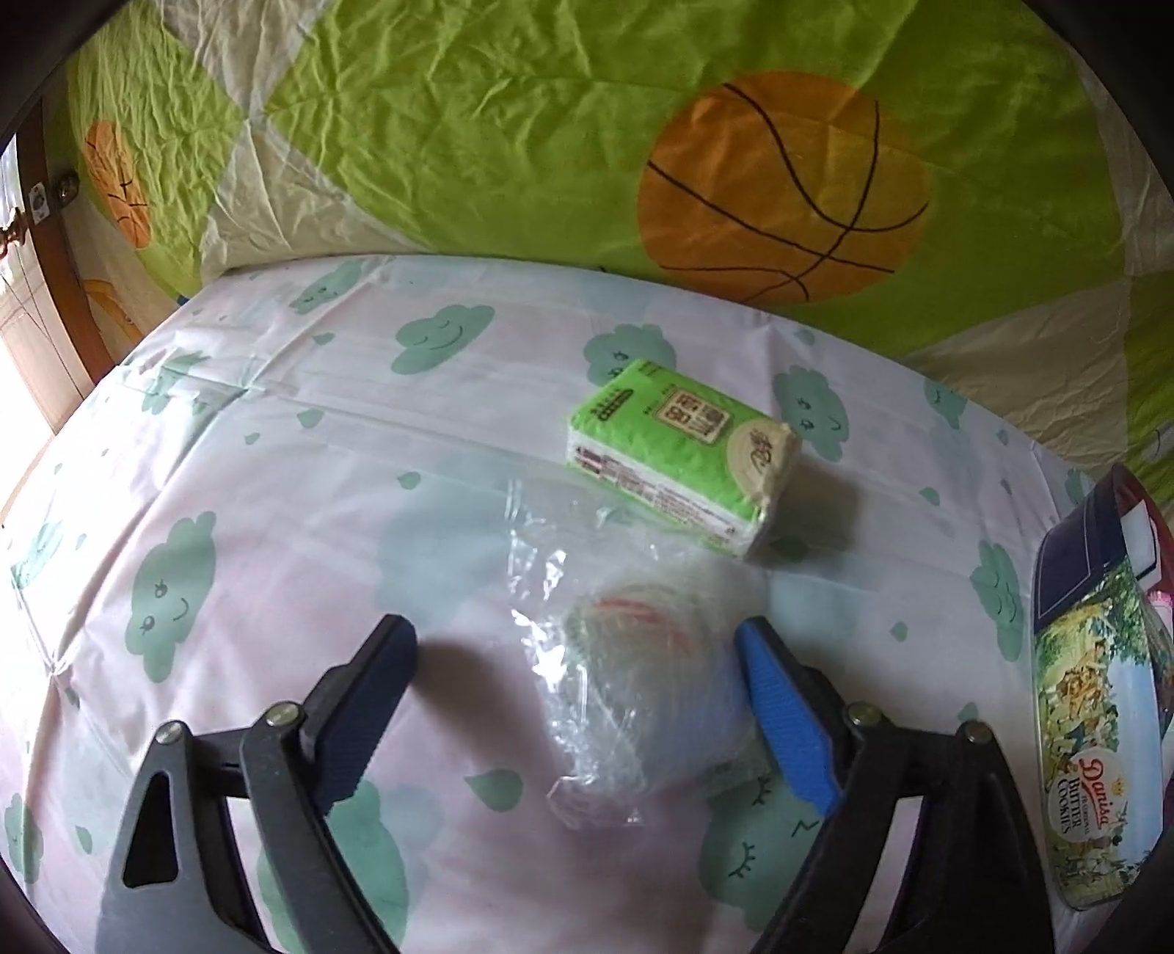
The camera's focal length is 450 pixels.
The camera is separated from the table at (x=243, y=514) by 14 cm.
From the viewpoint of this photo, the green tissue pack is 13 cm away.
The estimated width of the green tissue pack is 7 cm.
